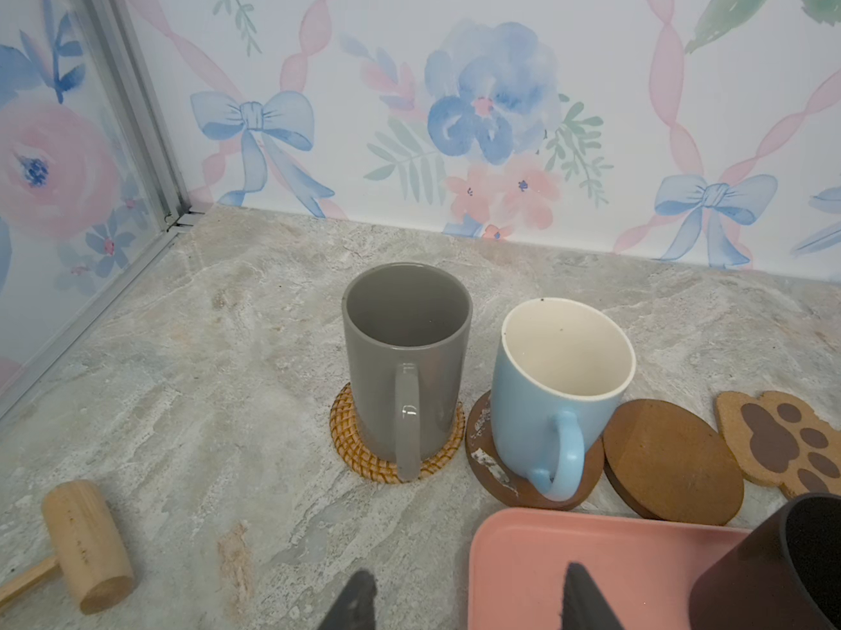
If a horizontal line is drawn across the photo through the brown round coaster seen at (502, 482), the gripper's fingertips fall below it.
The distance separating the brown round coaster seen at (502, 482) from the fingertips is 0.223 m.
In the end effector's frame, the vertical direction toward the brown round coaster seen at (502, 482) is down.
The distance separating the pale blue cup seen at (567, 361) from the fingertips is 0.234 m.
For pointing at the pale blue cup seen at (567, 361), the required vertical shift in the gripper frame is down.
